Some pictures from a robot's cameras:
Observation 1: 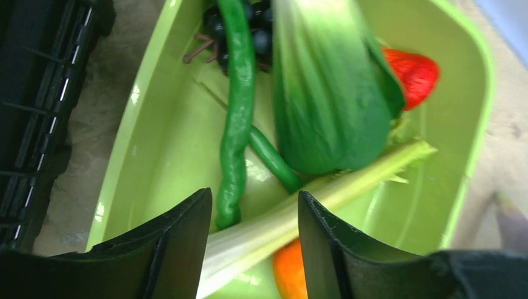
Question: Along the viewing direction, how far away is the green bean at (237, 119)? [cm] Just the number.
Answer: 21.1

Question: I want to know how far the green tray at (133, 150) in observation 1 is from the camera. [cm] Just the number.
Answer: 17.6

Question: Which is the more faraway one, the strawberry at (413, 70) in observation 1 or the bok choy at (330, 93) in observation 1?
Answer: strawberry

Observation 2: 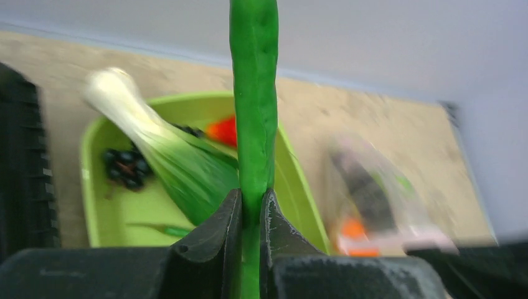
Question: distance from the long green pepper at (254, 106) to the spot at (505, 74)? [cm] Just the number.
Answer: 83.1

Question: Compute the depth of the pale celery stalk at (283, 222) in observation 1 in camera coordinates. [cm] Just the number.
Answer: 22.0

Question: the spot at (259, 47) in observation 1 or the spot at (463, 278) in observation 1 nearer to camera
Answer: spot at (463, 278) in observation 1

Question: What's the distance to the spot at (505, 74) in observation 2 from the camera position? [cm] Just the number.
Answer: 66.4

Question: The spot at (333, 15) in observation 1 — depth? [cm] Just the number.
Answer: 16.2

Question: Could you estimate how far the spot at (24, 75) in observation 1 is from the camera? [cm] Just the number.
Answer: 11.5

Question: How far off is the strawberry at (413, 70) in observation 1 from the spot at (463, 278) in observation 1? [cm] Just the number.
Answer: 25.6

